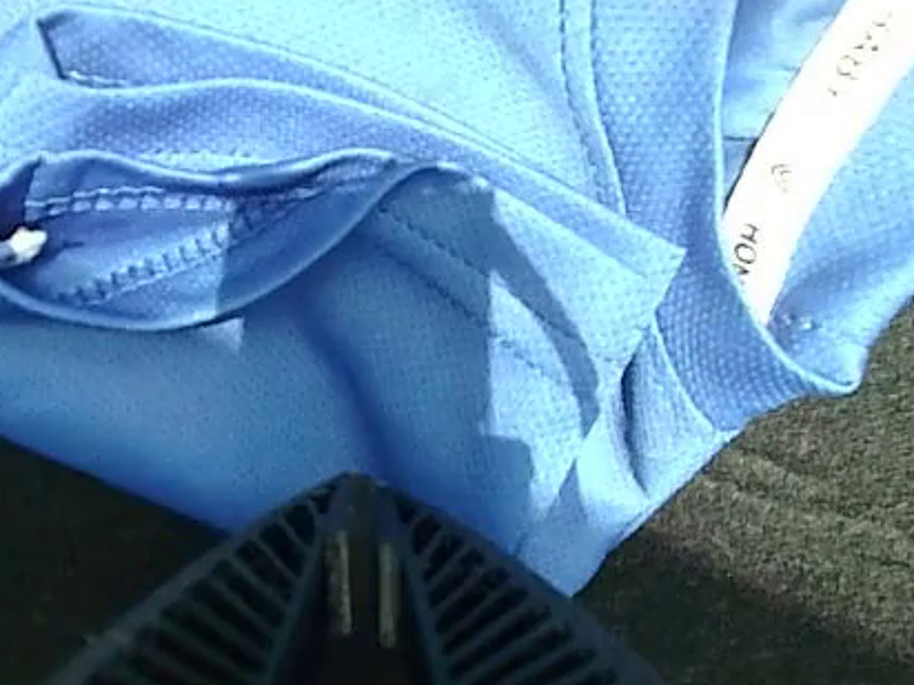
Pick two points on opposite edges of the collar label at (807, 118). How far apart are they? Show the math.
Real size: about 1.3 cm
Edges: (779, 102), (856, 146)
Apparent size = sqrt((856 - 779)^2 + (146 - 102)^2) = 89 px
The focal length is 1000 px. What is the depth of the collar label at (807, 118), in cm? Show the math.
Depth = focal length * real size / apparent size = 1000 * 1.3 / 89 = 14.6 cm
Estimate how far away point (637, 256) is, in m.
0.14
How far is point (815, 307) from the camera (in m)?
0.15
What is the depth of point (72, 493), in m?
0.19
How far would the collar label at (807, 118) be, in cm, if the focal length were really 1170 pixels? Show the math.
Depth = focal length * real size / apparent size = 1170 * 1.3 / 89 = 17.1 cm
